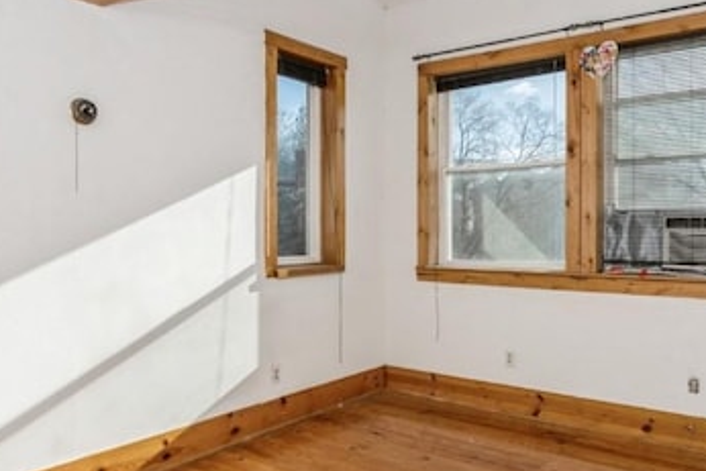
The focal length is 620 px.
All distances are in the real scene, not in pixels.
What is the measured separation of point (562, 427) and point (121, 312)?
2.51 metres

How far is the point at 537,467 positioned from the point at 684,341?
42.0 inches

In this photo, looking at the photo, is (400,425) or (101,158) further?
(400,425)

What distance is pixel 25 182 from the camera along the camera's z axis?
9.02ft

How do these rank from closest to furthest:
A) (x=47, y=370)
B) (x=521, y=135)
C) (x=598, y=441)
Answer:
(x=47, y=370) → (x=598, y=441) → (x=521, y=135)

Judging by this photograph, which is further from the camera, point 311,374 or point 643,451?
point 311,374

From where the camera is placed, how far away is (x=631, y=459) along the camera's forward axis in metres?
3.09

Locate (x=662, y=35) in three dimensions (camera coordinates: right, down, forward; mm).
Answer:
(1707, -1103, 3283)

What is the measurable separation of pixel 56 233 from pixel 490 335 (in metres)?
2.58

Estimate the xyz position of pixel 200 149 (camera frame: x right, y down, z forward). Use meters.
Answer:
(-0.79, -0.46, 3.40)

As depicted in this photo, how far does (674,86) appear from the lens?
10.9ft

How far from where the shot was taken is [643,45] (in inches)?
134

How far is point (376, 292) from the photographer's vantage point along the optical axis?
4.53 meters

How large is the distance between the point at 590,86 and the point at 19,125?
2933 millimetres

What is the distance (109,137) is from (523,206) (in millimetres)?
2467

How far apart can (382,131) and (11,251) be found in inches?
102

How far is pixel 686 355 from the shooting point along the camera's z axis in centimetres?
322

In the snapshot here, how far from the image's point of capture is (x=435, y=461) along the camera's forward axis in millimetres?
3165

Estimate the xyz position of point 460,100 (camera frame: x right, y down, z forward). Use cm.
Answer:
(76, -95, 432)

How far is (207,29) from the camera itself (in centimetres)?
344

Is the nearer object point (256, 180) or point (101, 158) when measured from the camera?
point (101, 158)

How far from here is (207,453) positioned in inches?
133

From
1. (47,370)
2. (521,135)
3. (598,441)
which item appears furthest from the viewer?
(521,135)
